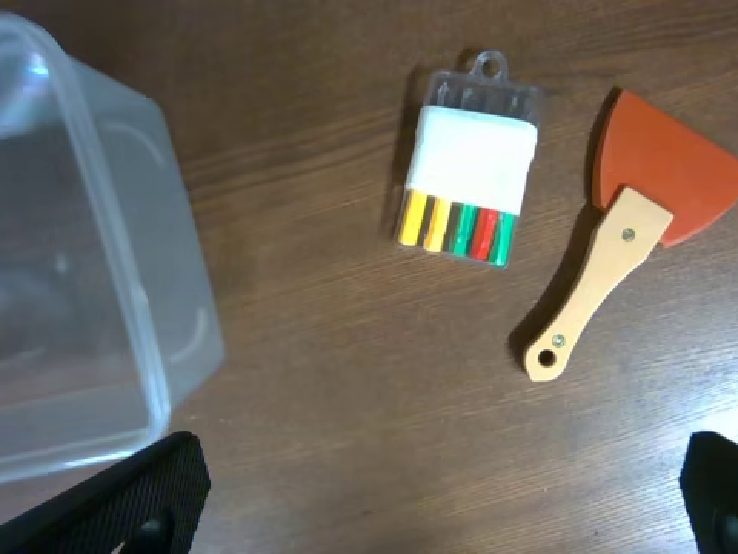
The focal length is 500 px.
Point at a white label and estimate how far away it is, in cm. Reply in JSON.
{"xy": [474, 151], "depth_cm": 29.8}
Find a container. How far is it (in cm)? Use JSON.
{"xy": [88, 343], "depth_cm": 34.5}
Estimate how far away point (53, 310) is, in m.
0.346
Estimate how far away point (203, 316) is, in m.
0.317
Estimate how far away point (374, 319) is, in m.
0.329
